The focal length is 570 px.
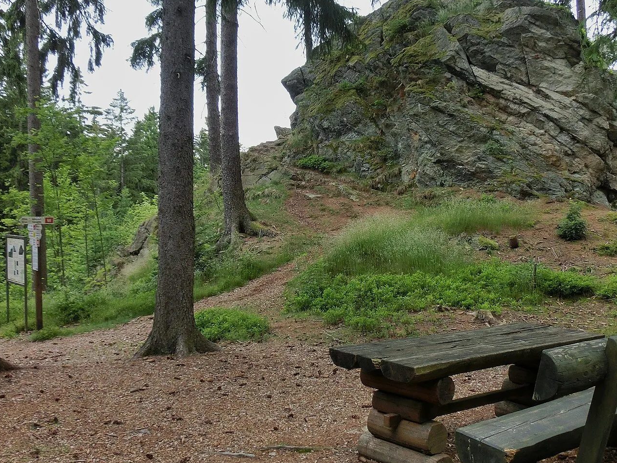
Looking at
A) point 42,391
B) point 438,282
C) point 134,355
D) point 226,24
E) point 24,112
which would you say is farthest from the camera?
point 226,24

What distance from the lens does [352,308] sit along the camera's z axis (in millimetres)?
8655

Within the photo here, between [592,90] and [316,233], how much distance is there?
10.1 meters

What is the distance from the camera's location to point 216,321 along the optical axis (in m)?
8.94

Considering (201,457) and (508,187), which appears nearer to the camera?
(201,457)

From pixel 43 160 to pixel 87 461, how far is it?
1067cm

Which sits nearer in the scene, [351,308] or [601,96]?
[351,308]

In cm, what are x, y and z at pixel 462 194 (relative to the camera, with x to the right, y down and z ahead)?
(427, -103, 1541)

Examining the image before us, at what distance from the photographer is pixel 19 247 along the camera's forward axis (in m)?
9.91

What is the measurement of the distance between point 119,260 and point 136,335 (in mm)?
8241

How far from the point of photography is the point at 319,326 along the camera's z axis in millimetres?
8522

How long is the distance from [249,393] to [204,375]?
906 mm

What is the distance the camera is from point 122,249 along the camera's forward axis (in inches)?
743

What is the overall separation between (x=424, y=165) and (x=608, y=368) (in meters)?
14.2

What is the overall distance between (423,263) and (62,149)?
8559 millimetres

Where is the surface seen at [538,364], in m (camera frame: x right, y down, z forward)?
(1.71, 0.99, 4.21)

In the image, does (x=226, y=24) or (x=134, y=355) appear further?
(x=226, y=24)

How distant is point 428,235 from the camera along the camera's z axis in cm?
1100

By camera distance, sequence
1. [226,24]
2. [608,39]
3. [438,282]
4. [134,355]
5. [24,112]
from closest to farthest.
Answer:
[608,39] < [134,355] < [438,282] < [24,112] < [226,24]

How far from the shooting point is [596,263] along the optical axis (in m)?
9.66

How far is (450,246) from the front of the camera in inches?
424

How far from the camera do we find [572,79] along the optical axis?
17151mm

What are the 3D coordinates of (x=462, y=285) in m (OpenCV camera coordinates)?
(2.45, 0.85, 8.98)
